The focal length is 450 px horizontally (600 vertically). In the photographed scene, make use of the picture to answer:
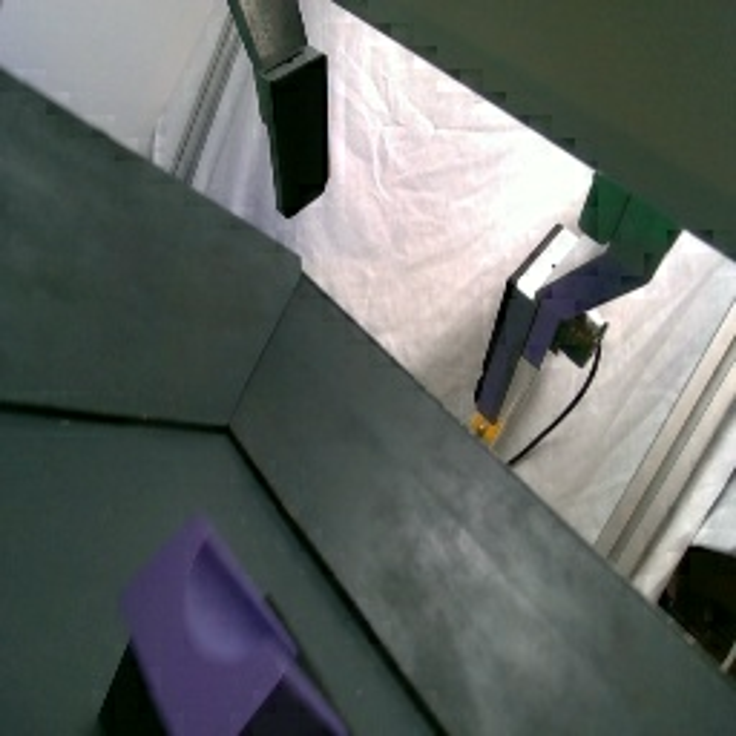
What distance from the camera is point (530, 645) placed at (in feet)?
1.282

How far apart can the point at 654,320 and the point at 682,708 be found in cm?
30.7

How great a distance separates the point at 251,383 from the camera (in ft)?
1.802

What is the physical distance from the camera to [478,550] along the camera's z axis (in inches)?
17.17

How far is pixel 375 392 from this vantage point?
537 mm

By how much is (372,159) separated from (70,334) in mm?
521

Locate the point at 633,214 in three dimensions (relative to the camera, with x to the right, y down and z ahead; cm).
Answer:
(7.1, -3.0, 11.5)

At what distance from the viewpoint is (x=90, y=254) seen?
402 mm

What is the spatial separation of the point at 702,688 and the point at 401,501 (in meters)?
0.277

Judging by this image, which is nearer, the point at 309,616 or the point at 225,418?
the point at 309,616

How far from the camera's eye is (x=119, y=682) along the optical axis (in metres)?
0.221

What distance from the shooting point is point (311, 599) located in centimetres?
39.7

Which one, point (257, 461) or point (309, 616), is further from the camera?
point (257, 461)

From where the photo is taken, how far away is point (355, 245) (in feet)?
2.425

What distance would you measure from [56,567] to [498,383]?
10.77 inches

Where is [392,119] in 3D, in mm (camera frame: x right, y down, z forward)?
(55, -317, 752)

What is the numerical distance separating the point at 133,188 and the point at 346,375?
0.896 feet

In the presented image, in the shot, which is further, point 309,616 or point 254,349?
point 254,349

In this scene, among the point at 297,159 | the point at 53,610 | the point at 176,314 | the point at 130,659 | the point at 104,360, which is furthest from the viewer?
the point at 176,314

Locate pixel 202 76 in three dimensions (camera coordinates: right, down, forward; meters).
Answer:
(-0.327, -0.463, 0.934)

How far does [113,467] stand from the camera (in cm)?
36.9

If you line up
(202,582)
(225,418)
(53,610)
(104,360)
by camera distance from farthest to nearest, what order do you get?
1. (225,418)
2. (104,360)
3. (53,610)
4. (202,582)

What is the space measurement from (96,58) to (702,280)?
3.294 feet
